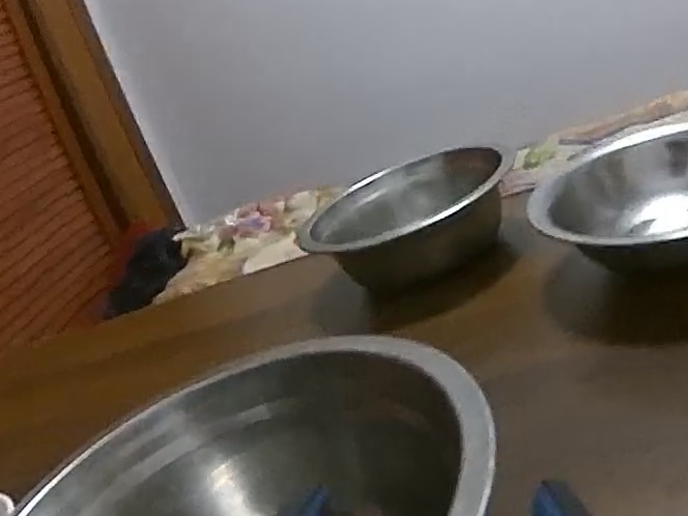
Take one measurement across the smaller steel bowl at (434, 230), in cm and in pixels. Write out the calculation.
Actual size ~ 9.8 cm
Opposite edges: (320, 253), (499, 193)
Apparent size = sqrt((499 - 320)**2 + (253 - 193)**2) = 189 px
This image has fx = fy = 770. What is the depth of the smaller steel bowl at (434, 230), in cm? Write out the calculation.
Distance = focal length * actual size / apparent size = 770 * 9.8 / 189 = 39.9 cm
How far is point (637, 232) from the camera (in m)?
0.37
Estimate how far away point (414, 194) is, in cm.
47.2
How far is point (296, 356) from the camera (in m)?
0.23
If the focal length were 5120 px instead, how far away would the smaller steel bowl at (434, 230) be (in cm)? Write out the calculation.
Distance = focal length * actual size / apparent size = 5120 * 9.8 / 189 = 265.5 cm
